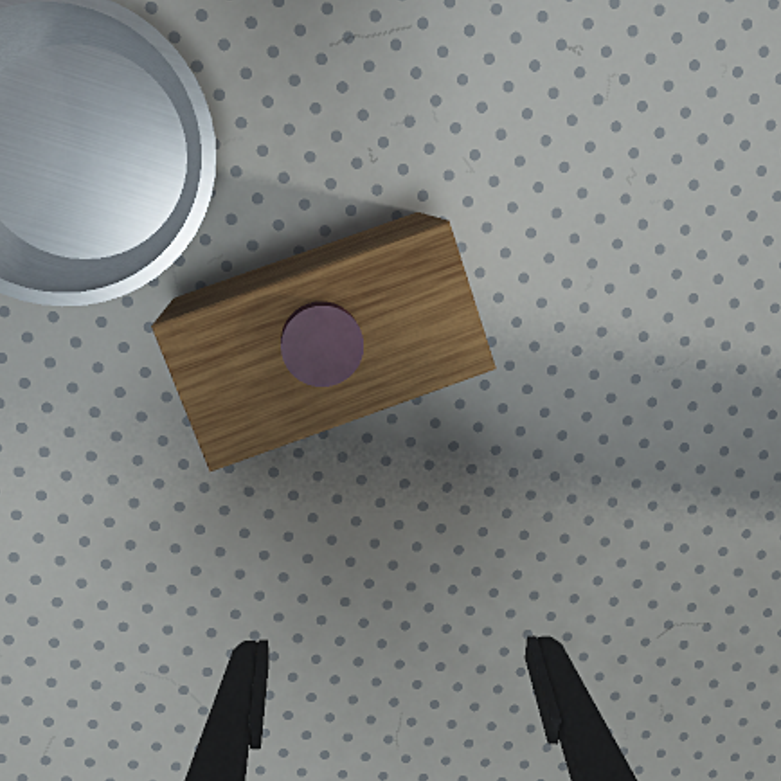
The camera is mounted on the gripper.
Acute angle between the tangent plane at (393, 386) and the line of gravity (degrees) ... 90
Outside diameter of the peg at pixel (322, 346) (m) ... 0.020
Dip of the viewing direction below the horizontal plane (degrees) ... 74
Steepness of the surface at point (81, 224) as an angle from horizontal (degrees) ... 0
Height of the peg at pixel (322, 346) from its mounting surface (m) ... 0.007
